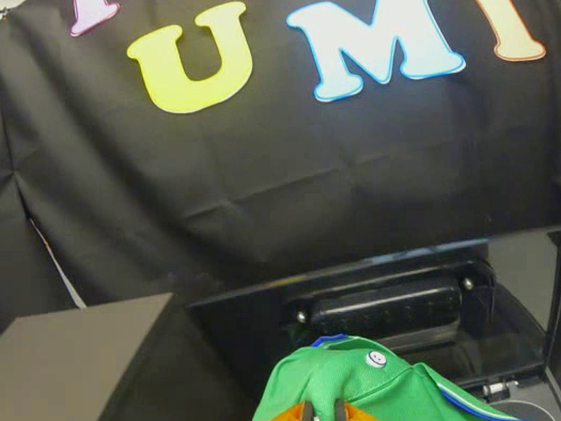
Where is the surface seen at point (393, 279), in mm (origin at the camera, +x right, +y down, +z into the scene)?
(97, 66, 283)

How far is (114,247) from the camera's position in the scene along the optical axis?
3.137ft

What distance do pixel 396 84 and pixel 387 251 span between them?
47.2 centimetres

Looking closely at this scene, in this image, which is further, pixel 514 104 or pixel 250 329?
pixel 514 104

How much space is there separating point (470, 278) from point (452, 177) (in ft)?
1.88

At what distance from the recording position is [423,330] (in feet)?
0.95

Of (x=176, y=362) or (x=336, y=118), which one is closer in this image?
(x=176, y=362)

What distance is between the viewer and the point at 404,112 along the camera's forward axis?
73.7cm

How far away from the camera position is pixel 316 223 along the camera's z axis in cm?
86.0

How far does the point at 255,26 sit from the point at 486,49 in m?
0.55

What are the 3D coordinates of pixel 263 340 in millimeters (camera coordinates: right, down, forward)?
(-21, 151, 337)

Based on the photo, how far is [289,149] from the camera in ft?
2.70

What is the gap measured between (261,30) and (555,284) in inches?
32.50

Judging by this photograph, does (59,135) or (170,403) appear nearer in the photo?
(170,403)

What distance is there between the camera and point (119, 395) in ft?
0.73

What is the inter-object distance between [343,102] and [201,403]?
28.30 inches

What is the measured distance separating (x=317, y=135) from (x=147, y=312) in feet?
1.99

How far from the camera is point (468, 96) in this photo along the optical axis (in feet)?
2.29

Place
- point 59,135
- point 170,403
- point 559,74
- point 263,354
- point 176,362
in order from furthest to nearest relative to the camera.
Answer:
point 59,135, point 559,74, point 263,354, point 176,362, point 170,403

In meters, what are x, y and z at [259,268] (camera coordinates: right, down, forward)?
(-0.060, 0.179, 0.938)

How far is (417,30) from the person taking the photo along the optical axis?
2.163 ft

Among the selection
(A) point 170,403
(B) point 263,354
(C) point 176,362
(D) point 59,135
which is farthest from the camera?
(D) point 59,135

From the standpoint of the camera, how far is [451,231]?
809 millimetres
